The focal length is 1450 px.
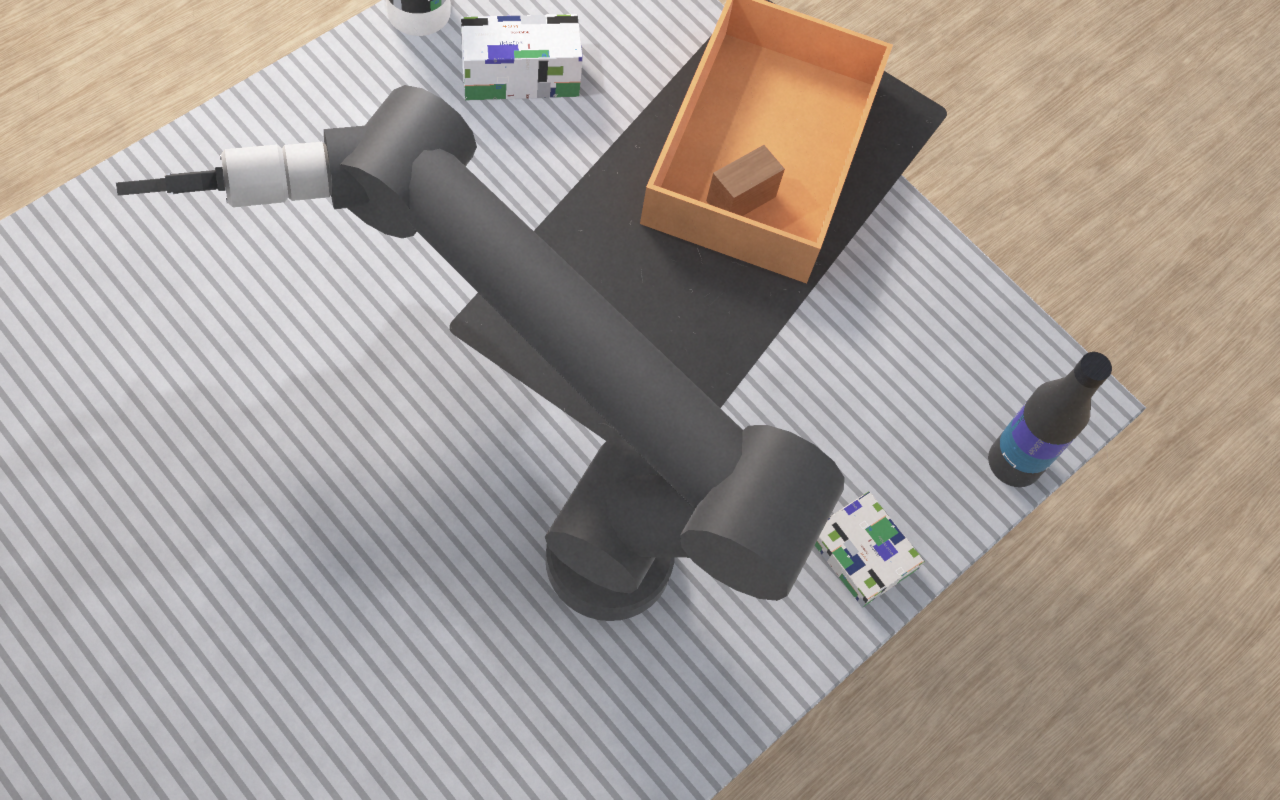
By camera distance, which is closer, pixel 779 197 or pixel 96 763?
pixel 96 763

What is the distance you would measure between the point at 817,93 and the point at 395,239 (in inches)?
21.15

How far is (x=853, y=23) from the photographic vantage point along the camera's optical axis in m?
2.666

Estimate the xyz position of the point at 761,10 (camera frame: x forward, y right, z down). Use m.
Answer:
(1.706, 0.143, -0.459)

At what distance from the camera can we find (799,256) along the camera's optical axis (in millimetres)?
1586

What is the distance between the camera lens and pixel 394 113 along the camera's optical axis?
1345 millimetres

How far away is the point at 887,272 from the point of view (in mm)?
1644

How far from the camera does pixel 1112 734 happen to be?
213.9cm

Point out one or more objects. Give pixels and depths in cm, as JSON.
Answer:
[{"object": "bottle", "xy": [1048, 423], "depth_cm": 141.6}]

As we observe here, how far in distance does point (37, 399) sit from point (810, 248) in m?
0.822

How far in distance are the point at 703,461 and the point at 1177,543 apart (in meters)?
1.380

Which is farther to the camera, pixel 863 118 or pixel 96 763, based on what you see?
pixel 863 118

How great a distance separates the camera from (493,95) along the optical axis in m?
1.686

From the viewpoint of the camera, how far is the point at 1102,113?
8.633 ft

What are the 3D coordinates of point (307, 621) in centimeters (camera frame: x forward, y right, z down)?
(141.1, -32.4, 21.6)

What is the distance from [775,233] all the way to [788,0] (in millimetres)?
1251

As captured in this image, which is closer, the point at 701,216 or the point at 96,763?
the point at 96,763

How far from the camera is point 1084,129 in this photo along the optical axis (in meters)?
2.612
